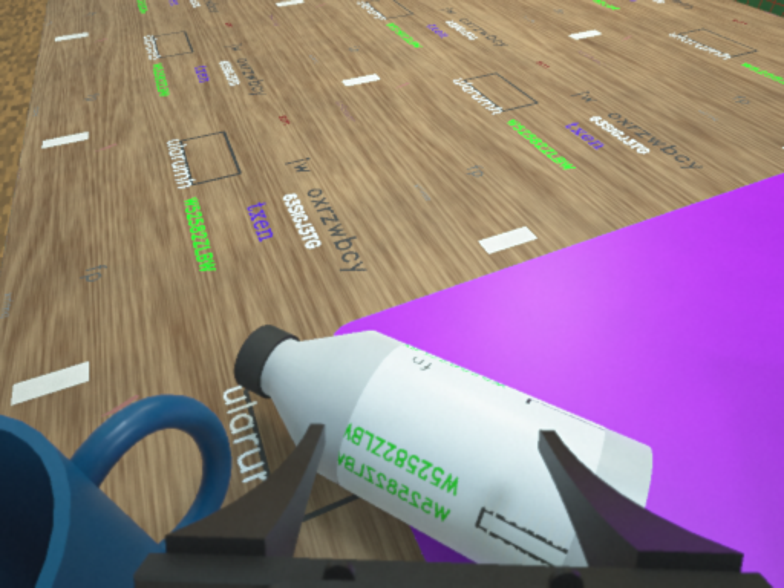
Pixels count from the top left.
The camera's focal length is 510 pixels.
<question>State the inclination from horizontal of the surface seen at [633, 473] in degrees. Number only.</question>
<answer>9</answer>
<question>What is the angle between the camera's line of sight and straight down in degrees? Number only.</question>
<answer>44</answer>
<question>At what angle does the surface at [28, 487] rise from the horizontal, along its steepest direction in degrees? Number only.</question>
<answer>90</answer>
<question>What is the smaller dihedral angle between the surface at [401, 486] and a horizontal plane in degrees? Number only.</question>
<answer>62</answer>
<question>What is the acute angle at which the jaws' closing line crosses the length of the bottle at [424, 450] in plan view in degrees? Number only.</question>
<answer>27</answer>
